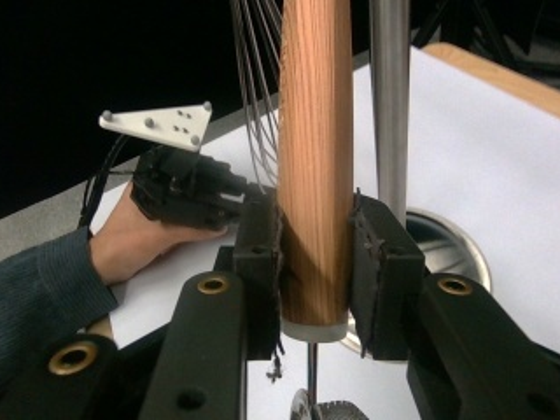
The estimated depth of the stand located at (389, 105) from the camera is 194 millimetres.
The vector from the stand located at (389, 105) to the handle located at (315, 167) has a length of 118 millimetres.
The real-world distance between the point at (308, 30) and the point at (158, 182) is approximately 247 millimetres.
The handle located at (315, 167) has a depth from the camera of 93 millimetres.
Behind the point at (158, 182), at a greater camera distance, sits the point at (492, 111), by 115 millimetres.
The point at (308, 30) appears at a camera distance of 94 millimetres.
The camera sees the point at (445, 90) at a depth of 470 millimetres.
